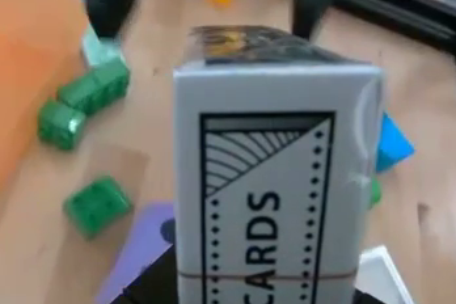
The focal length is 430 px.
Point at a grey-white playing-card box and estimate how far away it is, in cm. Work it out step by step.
Location: (279, 214)
Opposite edges: (177, 229), (362, 229)
Size in the image = 362 − 177 = 185 px
Actual size ≈ 2.3 cm
Distance = focal length × actual size / size in the image = 430 × 2.3 / 185 = 5.3 cm
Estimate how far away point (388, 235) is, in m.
0.403
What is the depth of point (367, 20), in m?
0.540
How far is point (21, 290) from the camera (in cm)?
29.1
